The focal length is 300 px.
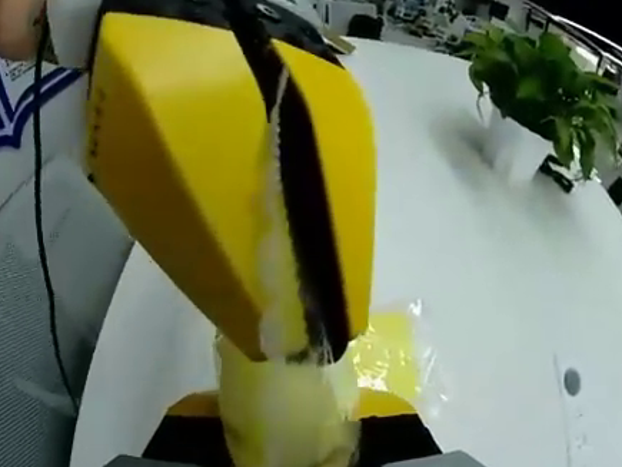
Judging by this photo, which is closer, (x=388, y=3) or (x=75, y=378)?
(x=75, y=378)

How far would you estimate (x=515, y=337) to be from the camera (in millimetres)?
304

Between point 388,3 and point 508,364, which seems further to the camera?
point 388,3

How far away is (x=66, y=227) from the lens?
27.9cm

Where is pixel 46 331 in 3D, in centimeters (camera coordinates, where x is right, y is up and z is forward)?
(-30.8, -10.9, 23.8)

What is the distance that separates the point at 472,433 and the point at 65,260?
50.3 centimetres

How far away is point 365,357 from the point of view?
0.813 feet

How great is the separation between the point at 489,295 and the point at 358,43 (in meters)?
1.393

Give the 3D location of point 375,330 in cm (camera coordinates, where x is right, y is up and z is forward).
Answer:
(6.1, -8.9, 26.7)

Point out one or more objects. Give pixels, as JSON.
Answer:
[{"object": "pale yellow silicone block", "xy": [282, 454]}]

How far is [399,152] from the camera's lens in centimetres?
55.5

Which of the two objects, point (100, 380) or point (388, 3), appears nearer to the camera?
point (100, 380)

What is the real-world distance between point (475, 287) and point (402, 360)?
0.177 metres

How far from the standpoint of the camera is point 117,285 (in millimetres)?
322

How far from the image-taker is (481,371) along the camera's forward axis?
0.903 feet

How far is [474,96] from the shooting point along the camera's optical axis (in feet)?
2.968

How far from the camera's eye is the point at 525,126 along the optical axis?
0.438m

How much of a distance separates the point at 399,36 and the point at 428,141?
5.289 m
